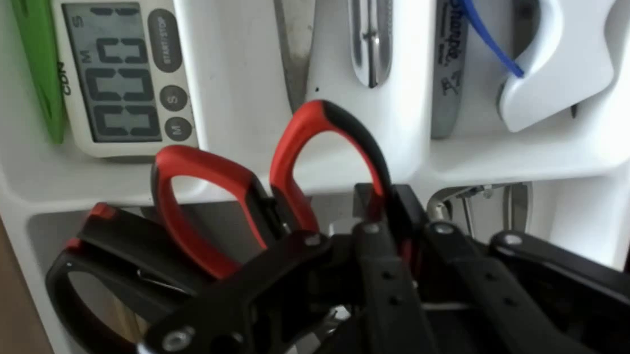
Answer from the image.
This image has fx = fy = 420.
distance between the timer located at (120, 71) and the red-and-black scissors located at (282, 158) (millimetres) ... 95
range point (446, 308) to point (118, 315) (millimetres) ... 214
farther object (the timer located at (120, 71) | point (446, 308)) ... timer located at (120, 71)
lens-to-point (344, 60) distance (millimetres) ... 201
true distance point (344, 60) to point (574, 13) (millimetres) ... 96
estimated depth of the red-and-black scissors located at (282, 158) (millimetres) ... 154
